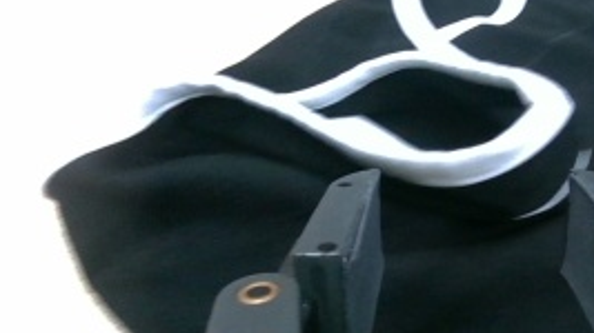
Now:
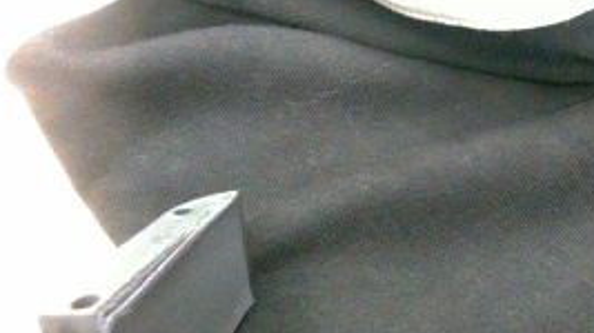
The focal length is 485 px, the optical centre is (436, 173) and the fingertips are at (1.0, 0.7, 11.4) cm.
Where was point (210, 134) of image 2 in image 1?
[200, 237]
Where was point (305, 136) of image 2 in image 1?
[276, 244]
